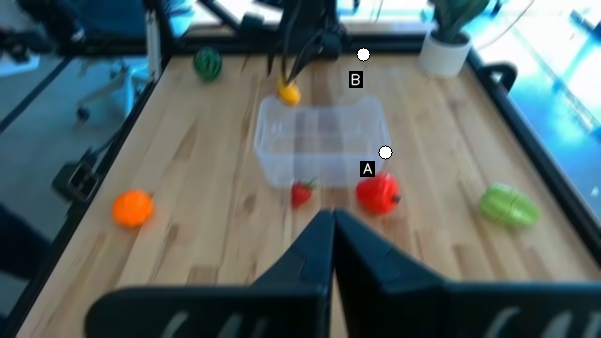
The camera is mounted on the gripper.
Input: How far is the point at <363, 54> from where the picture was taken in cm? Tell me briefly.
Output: Roughly 75.3 cm.
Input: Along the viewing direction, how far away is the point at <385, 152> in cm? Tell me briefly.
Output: Around 43.7 cm.
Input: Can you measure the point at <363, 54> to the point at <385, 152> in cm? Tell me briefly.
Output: 41.0 cm
